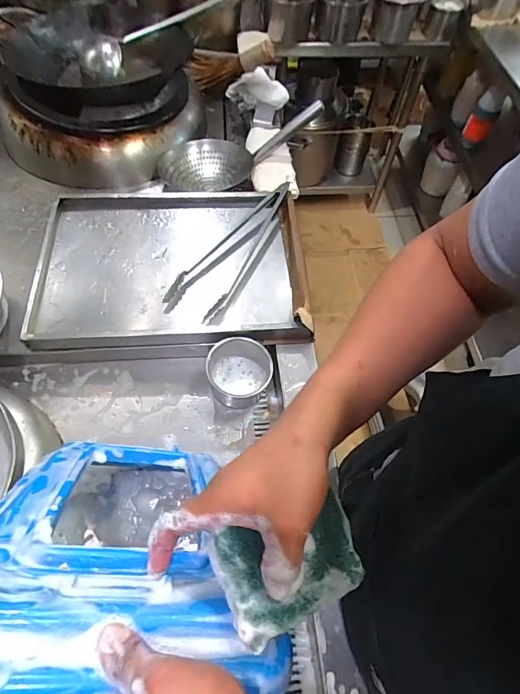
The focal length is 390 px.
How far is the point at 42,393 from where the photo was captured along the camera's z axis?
745 millimetres

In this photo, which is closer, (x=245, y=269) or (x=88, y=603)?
(x=88, y=603)

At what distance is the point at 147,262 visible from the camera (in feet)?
2.797

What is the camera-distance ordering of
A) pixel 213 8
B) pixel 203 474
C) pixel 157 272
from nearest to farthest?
pixel 203 474 → pixel 157 272 → pixel 213 8

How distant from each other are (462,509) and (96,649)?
25.5cm

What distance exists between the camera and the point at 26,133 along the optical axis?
0.926 meters

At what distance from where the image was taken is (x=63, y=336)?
71.0 cm

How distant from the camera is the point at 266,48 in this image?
1.151 meters

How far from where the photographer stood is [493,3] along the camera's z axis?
1166mm

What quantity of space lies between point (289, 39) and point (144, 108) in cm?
62.7

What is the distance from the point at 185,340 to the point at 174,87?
0.745 meters

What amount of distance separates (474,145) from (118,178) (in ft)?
4.368

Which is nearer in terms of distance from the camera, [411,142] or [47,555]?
[47,555]

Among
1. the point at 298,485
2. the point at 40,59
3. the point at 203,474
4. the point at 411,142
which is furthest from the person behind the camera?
the point at 411,142

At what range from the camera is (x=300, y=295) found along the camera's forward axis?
2.521ft

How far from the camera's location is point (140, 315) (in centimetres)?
78.8

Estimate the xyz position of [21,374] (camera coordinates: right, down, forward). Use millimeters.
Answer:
(-462, 54, 763)

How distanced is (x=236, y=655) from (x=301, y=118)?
97.4cm

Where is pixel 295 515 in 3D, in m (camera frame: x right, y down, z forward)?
(0.024, 0.115, 0.269)

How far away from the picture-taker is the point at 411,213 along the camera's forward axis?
2.070m

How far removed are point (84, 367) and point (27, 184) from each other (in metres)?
0.557

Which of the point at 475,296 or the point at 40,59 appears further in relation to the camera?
the point at 40,59

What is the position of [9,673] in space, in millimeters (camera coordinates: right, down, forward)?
(-157, 205, 248)
